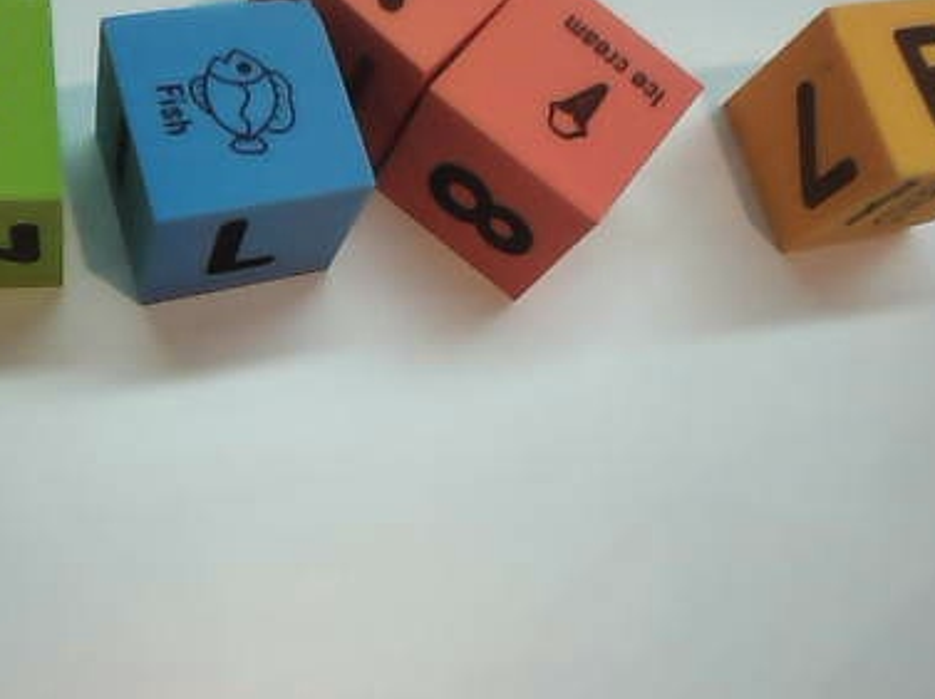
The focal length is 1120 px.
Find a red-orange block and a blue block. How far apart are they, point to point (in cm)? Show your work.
Red-orange block: pixel (556, 102), depth ≈ 26.4 cm
Blue block: pixel (226, 122), depth ≈ 24.5 cm
Offset across the image ≈ 7.6 cm
Depth offset = 26.4 - 24.5 = 1.9 cm
Distance = sqrt(offset across the image^2 + depth offset^2) = sqrt(7.6^2 + 1.9^2) = 7.8 cm
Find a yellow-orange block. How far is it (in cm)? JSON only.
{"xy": [894, 110], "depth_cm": 28.6}
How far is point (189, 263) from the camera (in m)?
0.262
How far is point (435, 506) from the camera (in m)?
0.280
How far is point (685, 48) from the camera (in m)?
0.344
